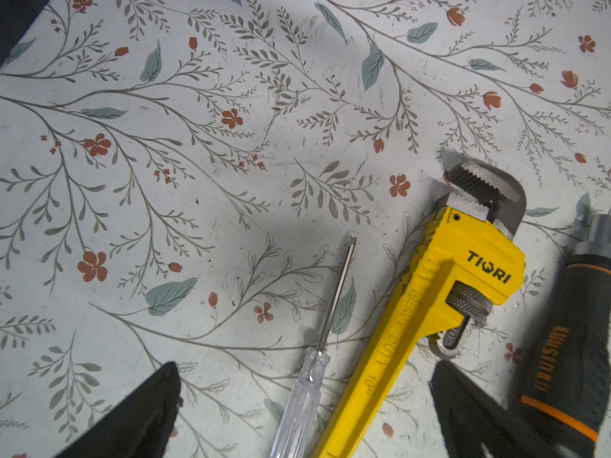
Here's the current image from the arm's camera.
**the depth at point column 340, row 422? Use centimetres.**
around 14.6 centimetres

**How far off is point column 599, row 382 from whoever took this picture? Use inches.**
around 5.6 inches

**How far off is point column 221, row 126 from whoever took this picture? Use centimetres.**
around 18.3 centimetres

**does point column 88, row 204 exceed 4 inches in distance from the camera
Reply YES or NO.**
YES

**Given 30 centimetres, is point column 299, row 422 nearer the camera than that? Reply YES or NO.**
YES

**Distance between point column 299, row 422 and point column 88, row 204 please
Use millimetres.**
around 184 millimetres

